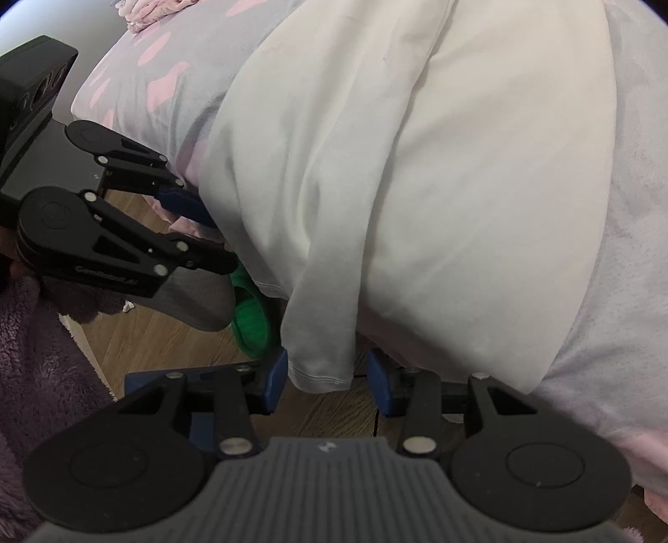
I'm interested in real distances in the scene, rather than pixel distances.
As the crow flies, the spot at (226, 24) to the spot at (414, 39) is 211mm.
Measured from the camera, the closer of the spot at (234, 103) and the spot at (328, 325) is the spot at (328, 325).
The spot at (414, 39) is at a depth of 127mm.
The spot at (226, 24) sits 217mm from the camera.
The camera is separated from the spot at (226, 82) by 179mm.
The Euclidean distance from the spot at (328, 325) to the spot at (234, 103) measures 144mm.
